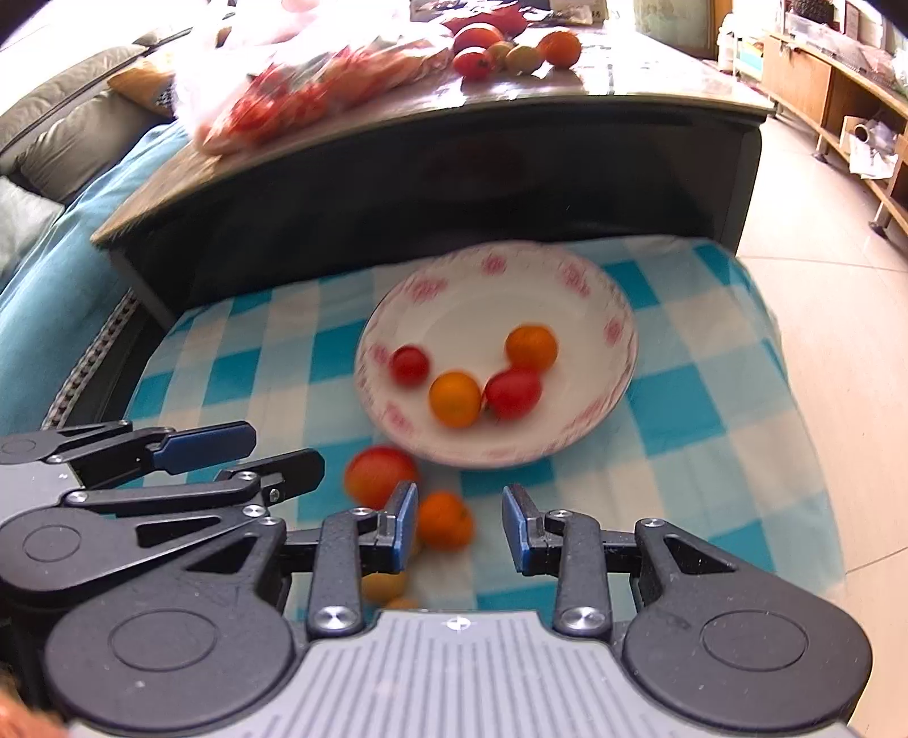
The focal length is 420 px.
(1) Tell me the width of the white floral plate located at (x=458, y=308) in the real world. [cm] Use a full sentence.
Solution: The white floral plate located at (x=458, y=308) is roughly 17.6 cm across.
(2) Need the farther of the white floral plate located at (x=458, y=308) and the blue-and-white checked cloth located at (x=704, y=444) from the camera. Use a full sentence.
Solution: Depth comparison of the white floral plate located at (x=458, y=308) and the blue-and-white checked cloth located at (x=704, y=444): the farther is the white floral plate.
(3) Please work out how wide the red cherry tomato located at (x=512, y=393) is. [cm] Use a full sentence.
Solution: The red cherry tomato located at (x=512, y=393) has a width of 3.2 cm.
